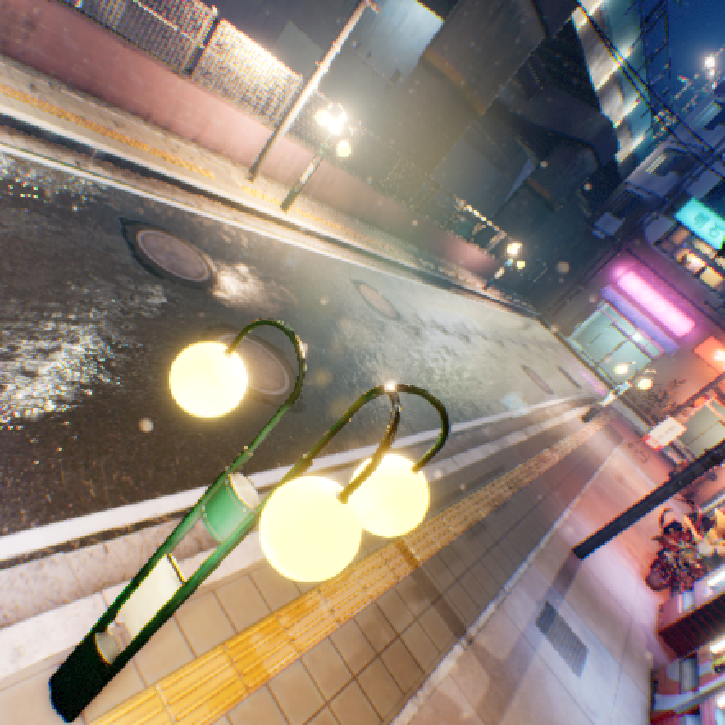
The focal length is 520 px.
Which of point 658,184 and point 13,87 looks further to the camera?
point 658,184

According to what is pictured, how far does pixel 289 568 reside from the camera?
52.7 inches

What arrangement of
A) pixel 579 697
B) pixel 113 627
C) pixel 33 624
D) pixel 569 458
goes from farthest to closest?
pixel 569 458 → pixel 579 697 → pixel 113 627 → pixel 33 624

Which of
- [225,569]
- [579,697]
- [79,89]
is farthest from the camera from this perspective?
[79,89]

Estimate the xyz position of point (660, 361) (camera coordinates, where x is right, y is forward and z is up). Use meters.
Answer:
(16.68, 29.96, -0.03)

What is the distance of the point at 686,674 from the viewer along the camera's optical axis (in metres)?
6.16

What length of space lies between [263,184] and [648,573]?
36.5 ft

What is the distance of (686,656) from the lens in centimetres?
652

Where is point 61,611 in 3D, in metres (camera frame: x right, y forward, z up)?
(-1.63, 2.76, -1.35)

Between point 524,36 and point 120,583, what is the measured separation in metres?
19.8

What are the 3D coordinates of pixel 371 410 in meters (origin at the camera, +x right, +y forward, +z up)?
(0.12, 7.63, -0.72)

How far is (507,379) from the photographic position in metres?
14.9

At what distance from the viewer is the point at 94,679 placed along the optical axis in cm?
230

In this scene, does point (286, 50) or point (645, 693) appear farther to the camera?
point (286, 50)

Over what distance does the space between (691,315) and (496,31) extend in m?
20.5

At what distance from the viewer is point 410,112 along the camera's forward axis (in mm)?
17569

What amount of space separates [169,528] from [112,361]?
1800 millimetres

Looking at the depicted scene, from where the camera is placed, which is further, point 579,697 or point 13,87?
point 13,87

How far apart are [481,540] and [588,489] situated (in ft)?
19.0

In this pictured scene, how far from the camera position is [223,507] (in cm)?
187

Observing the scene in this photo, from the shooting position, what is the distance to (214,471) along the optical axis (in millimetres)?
4611

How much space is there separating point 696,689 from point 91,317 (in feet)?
24.5

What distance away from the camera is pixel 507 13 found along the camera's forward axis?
1631cm
